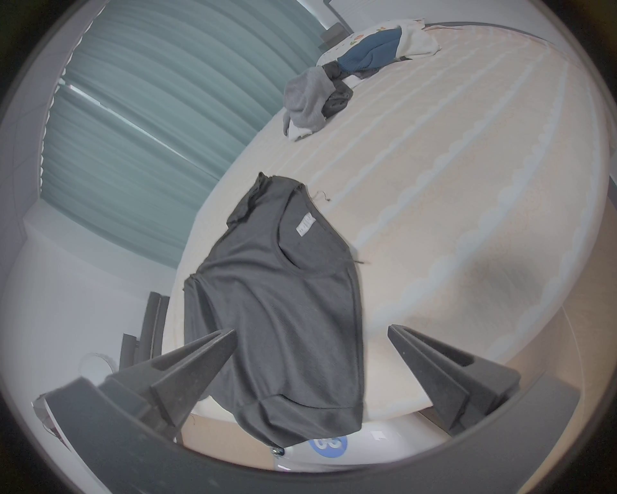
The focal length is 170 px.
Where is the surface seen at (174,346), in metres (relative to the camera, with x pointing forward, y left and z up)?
(0.461, 0.504, -0.372)

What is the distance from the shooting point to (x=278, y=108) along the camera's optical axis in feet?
3.762

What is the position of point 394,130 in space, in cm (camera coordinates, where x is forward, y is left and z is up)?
(19.2, -12.5, 16.8)

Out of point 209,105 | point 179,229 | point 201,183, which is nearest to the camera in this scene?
point 209,105

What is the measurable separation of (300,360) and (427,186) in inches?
8.38

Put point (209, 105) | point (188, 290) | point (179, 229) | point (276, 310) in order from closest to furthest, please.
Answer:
point (276, 310)
point (188, 290)
point (209, 105)
point (179, 229)

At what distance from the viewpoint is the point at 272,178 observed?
36.7 centimetres

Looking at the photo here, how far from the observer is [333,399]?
108mm

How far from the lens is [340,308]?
14.4 cm

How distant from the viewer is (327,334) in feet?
0.459

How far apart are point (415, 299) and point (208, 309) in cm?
38.7

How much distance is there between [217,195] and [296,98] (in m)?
0.771

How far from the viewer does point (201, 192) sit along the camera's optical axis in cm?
147.4

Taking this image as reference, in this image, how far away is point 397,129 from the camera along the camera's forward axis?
189 millimetres

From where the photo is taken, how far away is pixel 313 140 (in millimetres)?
336

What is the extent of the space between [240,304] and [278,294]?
0.090 m

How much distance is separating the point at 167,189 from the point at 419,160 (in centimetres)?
199.8

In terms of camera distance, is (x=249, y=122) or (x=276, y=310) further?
(x=249, y=122)

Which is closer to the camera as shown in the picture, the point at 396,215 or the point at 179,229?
the point at 396,215

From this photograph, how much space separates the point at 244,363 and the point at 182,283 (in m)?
0.683

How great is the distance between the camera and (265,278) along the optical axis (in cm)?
23.3

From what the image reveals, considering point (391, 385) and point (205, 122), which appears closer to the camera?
point (391, 385)

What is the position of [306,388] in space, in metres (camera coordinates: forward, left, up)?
(0.127, 0.002, -0.131)
